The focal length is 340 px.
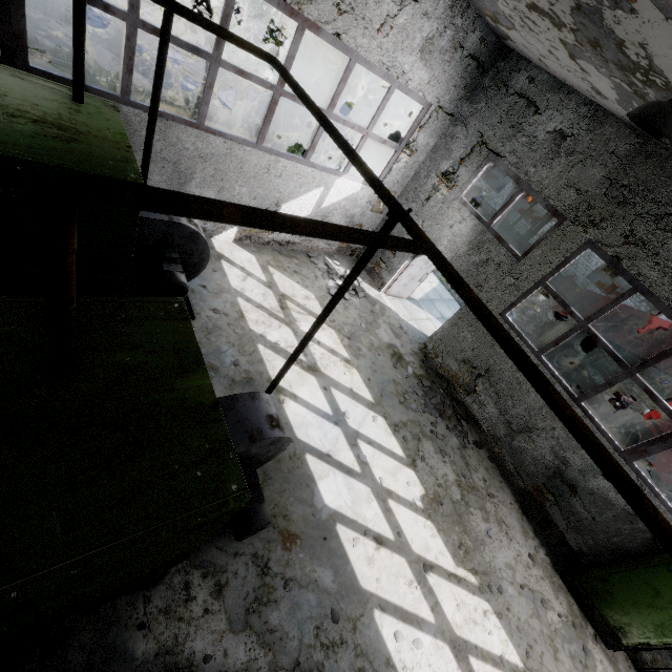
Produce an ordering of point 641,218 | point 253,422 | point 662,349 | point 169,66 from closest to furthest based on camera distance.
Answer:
point 253,422 → point 641,218 → point 662,349 → point 169,66

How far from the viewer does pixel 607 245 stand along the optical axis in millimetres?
7027

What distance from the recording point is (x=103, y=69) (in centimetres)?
1195

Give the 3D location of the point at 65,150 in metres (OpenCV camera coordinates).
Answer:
(-3.09, -2.12, 3.84)

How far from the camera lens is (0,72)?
13.5ft

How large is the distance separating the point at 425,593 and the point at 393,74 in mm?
10556

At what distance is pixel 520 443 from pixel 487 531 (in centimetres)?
238

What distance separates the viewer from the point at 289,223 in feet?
7.22

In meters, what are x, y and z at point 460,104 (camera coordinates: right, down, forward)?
(3.37, -6.27, 9.10)

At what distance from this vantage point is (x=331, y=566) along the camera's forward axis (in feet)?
17.6

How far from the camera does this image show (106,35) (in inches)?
547

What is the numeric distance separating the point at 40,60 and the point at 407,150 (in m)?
11.6

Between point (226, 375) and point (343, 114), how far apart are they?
28306mm

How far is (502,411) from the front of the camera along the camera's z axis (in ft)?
29.1

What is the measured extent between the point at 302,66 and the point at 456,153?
102 feet

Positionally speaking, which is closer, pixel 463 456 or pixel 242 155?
pixel 242 155

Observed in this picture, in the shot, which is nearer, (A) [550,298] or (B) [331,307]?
(B) [331,307]

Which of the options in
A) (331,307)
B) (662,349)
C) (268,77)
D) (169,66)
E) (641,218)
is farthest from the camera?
(268,77)

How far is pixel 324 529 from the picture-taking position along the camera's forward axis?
5.68m

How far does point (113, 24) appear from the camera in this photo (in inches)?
591

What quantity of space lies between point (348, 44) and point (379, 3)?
0.83 metres

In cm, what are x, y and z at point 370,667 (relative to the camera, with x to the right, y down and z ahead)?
(49, 472, 479)

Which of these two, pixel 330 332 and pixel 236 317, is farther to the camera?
pixel 330 332
